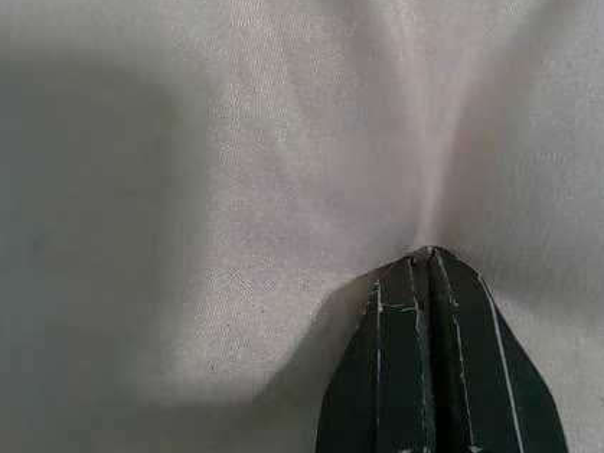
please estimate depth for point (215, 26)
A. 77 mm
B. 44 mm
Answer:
A.
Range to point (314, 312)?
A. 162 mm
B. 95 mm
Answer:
B.
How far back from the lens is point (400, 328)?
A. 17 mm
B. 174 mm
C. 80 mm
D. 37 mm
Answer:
C.
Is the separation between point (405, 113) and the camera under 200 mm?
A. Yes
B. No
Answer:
A.
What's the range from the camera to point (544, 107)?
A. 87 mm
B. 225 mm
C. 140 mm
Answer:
A.
